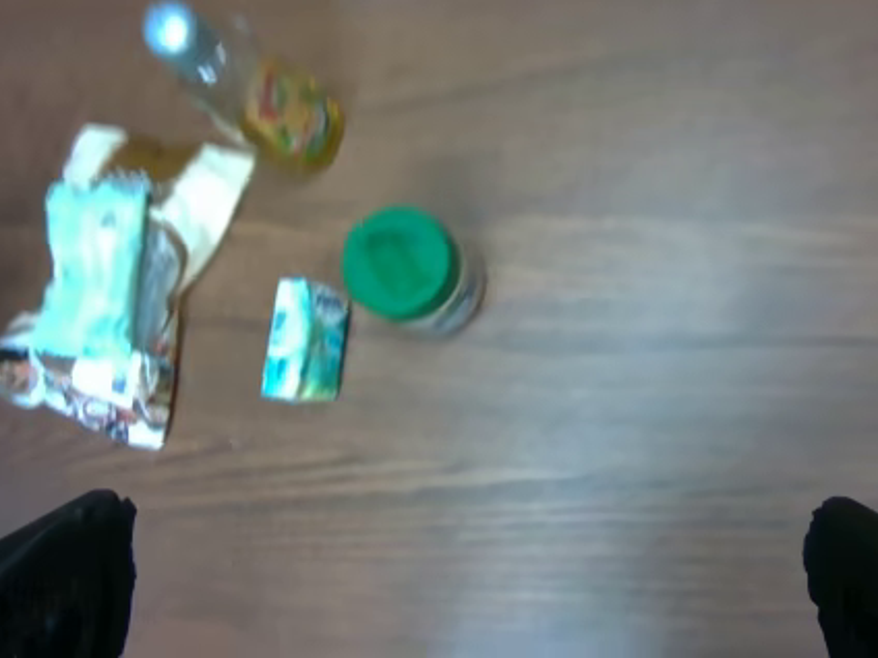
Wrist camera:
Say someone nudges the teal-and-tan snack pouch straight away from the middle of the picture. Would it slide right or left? left
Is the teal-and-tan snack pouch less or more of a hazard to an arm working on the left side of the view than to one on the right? more
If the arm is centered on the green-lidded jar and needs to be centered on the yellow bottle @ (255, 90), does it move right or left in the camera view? left
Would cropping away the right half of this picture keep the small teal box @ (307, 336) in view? yes
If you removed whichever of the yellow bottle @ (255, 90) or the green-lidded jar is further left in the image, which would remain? the green-lidded jar
